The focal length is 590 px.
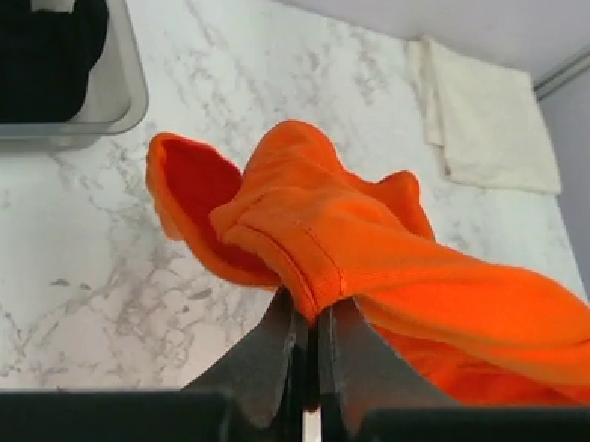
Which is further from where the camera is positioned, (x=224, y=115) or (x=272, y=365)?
(x=224, y=115)

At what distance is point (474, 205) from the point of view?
0.835 metres

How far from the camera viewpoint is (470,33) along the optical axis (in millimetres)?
902

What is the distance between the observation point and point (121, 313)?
0.531 m

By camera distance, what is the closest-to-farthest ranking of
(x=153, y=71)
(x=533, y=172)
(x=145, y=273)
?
1. (x=145, y=273)
2. (x=153, y=71)
3. (x=533, y=172)

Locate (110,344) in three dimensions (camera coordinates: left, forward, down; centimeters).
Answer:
(15.8, 51.6, 10.6)

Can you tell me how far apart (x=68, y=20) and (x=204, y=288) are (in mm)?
276

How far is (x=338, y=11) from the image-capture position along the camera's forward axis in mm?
822

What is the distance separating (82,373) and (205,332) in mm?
116

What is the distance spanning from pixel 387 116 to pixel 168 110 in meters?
0.318

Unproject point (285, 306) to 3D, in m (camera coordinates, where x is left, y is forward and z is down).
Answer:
(0.002, 0.116, 0.017)

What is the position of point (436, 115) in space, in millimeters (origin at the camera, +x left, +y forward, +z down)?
(-206, 850, -154)

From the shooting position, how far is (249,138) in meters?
0.675

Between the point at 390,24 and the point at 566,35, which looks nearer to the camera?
the point at 390,24

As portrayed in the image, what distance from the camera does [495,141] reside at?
2.914ft

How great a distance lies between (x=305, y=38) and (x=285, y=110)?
13.1cm

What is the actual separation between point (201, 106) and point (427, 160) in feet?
1.098

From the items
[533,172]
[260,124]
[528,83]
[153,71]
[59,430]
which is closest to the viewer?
[59,430]

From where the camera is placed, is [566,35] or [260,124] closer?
[260,124]

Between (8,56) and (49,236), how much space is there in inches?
6.23

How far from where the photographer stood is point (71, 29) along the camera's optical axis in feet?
1.749

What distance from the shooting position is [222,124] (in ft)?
2.174

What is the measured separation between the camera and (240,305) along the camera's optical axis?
1.940 feet
